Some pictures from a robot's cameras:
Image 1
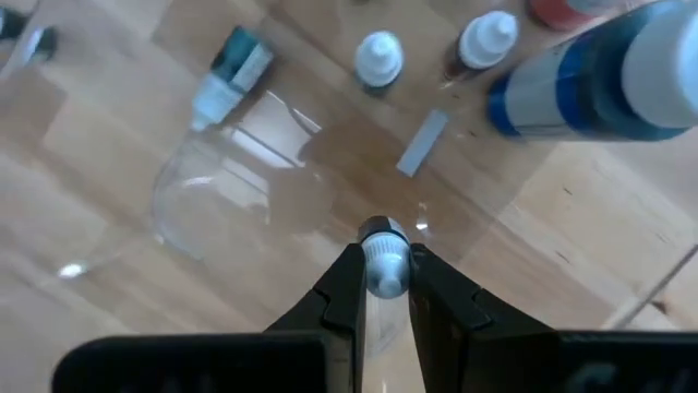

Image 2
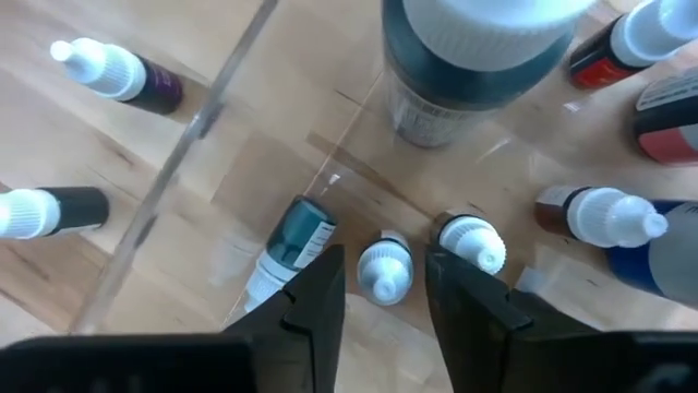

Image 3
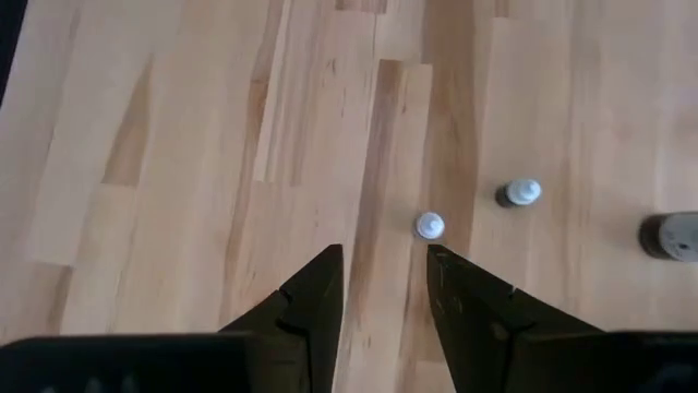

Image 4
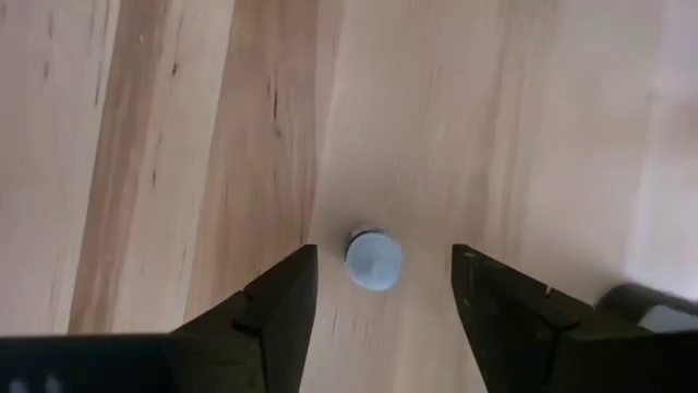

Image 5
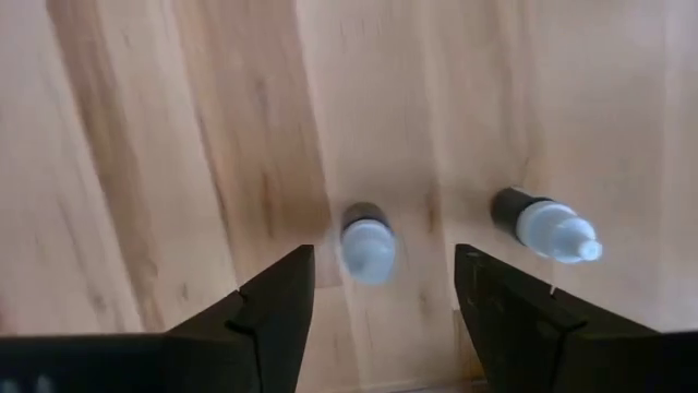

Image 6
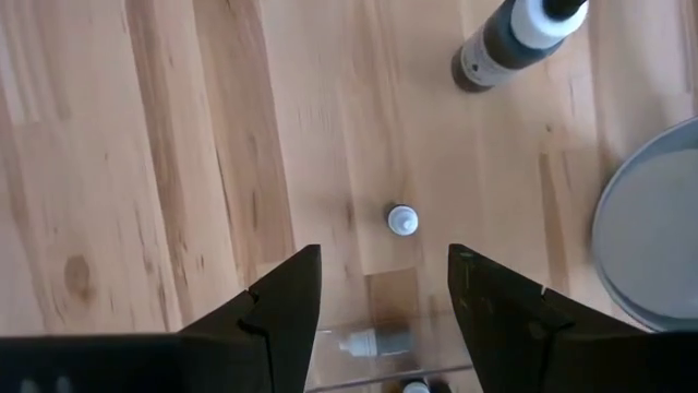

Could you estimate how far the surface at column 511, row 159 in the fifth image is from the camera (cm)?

Roughly 14.0 cm

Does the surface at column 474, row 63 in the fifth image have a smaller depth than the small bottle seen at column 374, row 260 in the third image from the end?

No

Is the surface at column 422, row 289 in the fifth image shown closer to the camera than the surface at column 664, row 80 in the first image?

No

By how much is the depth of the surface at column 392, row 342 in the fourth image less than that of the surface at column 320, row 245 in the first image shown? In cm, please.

3.6 cm

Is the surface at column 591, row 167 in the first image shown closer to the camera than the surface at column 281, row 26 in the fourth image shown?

No

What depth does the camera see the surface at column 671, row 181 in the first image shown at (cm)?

Roughly 17.4 cm

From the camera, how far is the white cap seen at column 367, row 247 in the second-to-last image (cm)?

Roughly 10.7 cm

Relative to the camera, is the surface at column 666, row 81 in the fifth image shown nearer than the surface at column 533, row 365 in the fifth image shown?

No

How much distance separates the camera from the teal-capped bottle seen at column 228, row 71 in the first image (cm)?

Roughly 14.9 cm

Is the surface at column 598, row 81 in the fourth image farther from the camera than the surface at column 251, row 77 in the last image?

No

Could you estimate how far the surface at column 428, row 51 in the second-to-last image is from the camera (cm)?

Roughly 13.2 cm

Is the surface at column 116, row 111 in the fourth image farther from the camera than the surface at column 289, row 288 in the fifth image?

Yes

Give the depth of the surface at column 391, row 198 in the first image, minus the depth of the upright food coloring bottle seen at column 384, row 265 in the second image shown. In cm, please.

7.7 cm

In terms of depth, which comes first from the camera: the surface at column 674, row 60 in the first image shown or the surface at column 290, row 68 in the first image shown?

The surface at column 674, row 60 in the first image shown

